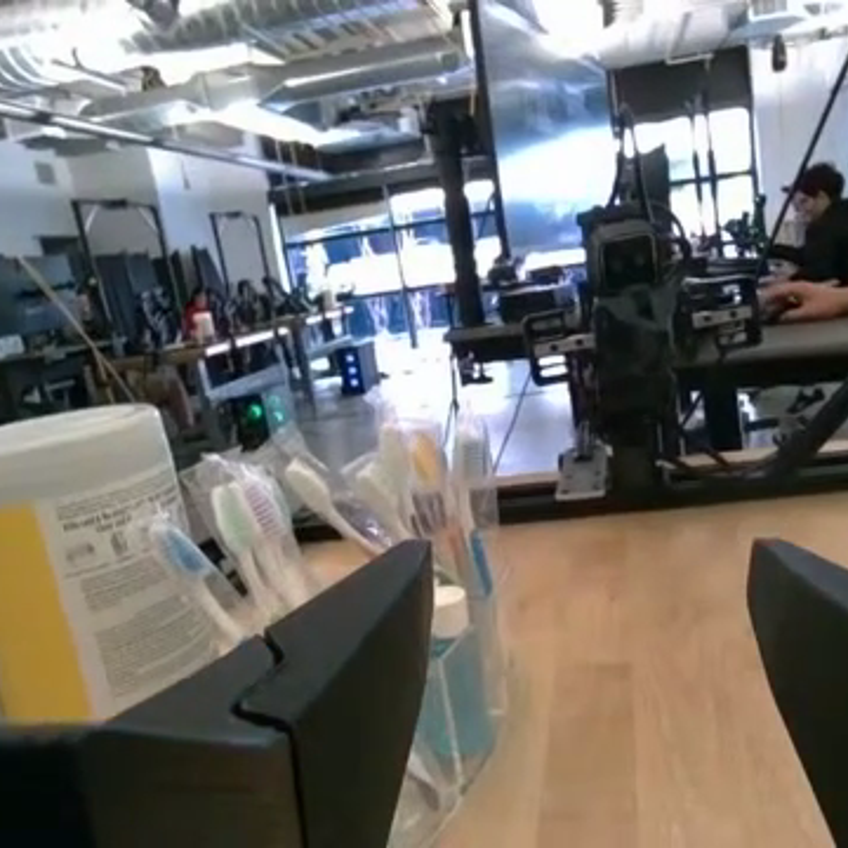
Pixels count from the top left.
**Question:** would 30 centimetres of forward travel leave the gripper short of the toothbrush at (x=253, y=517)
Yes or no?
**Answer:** No.

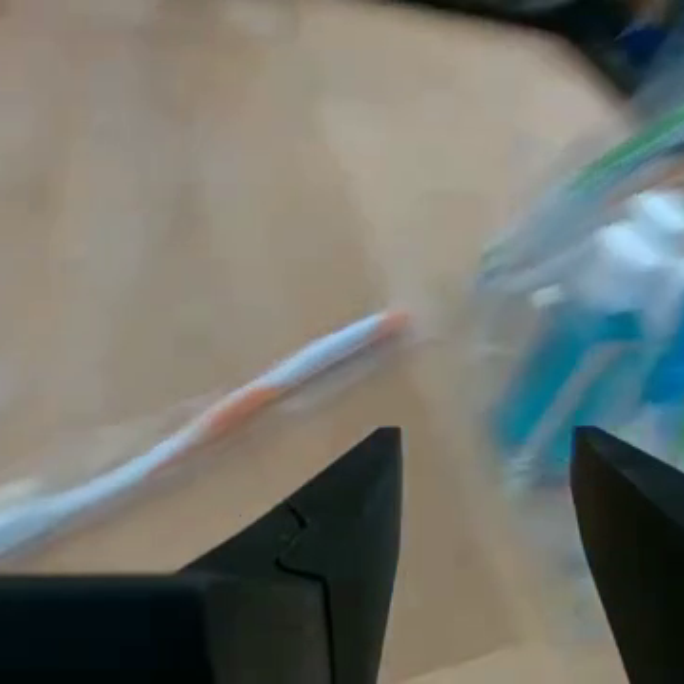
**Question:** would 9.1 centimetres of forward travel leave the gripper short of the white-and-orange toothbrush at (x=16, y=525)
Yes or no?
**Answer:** No.

